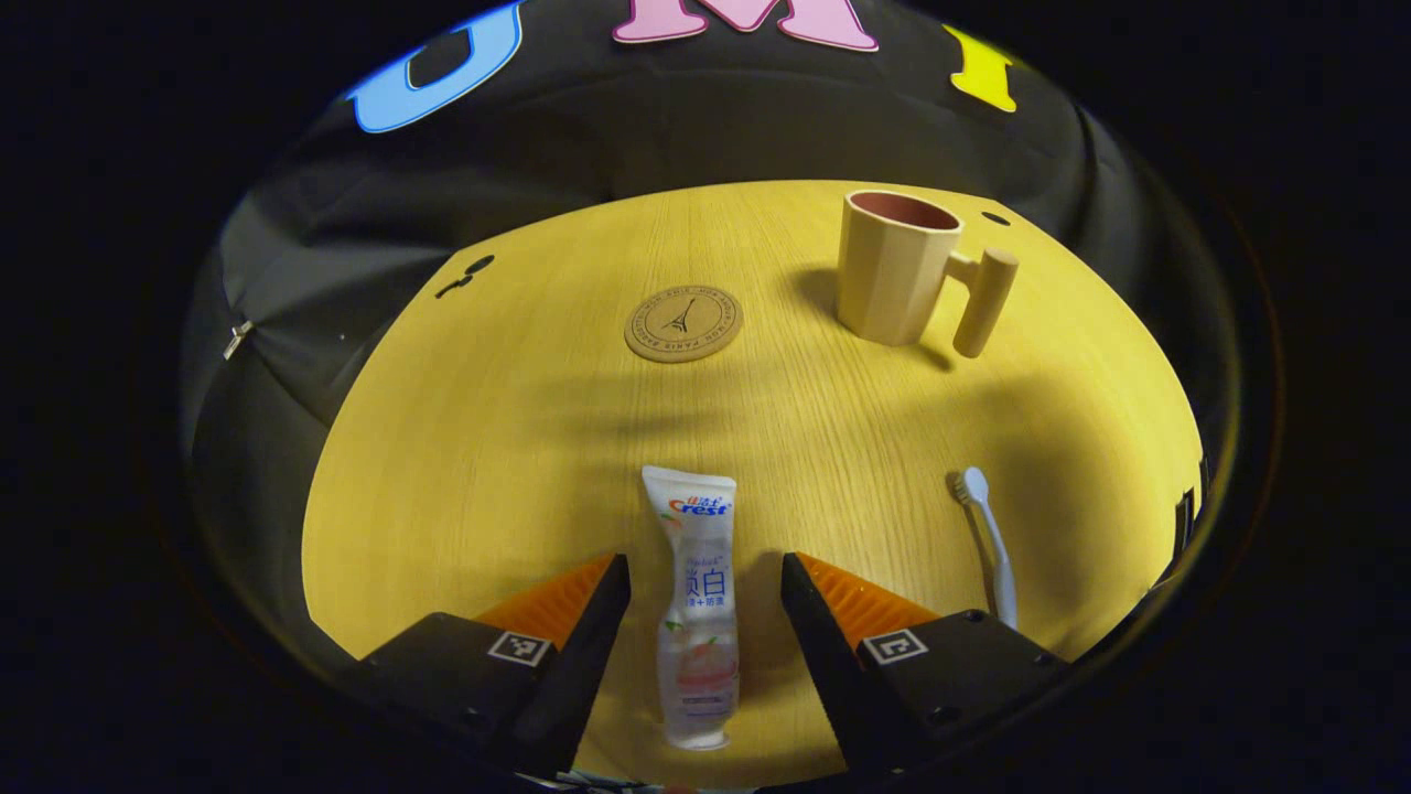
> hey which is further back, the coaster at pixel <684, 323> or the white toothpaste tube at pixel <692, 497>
the coaster
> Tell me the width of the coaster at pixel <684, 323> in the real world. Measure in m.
0.087m
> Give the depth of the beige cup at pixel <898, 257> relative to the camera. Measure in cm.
15.8cm
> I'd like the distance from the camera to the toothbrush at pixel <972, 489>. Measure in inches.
5.7in
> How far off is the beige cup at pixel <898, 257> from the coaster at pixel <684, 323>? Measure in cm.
16.0cm
